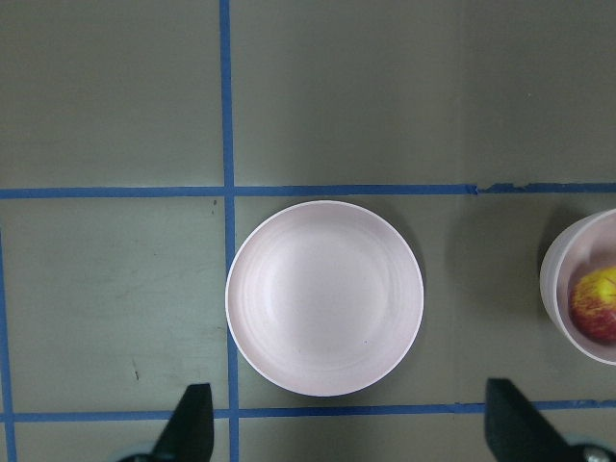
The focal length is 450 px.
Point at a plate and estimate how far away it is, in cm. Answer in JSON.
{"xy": [324, 299], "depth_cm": 47.3}
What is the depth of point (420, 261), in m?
0.475
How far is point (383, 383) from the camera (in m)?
0.487
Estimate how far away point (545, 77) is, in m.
0.461
